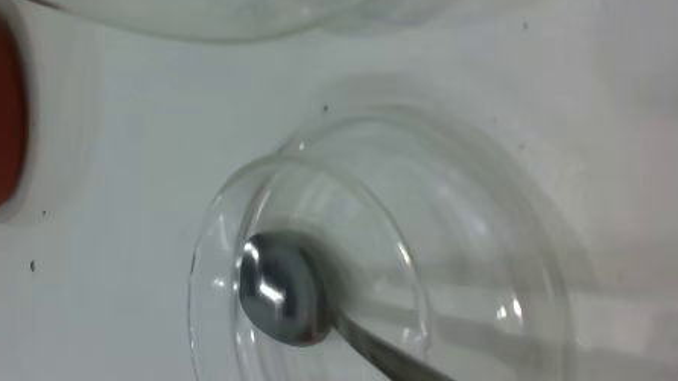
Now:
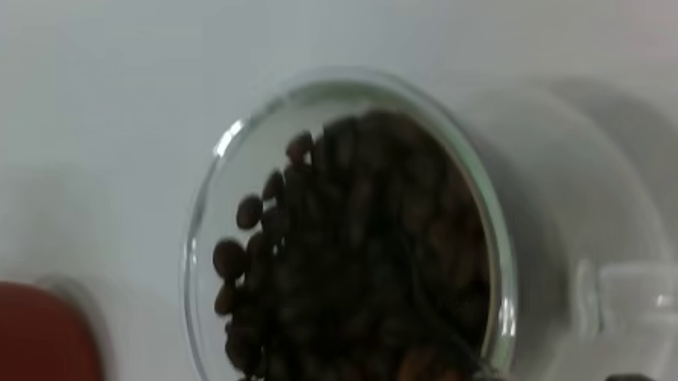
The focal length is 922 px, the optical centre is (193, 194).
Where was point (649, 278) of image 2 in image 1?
out of view
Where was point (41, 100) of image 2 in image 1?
out of view
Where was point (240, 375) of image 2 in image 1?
out of view
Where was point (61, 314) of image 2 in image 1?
out of view
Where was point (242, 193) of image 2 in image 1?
out of view
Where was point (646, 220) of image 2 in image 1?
out of view
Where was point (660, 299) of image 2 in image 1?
out of view
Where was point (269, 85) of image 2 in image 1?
out of view
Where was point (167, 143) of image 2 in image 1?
out of view
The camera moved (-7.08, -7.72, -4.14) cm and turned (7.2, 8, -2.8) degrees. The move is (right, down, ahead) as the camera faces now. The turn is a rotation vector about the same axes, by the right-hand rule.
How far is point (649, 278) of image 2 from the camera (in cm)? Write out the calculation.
Match in image 1: out of view, so can't triangulate
Depth by eye ~ 21.6 cm
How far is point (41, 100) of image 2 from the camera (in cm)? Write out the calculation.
Match in image 1: out of view, so can't triangulate
Depth by eye ~ 42.0 cm
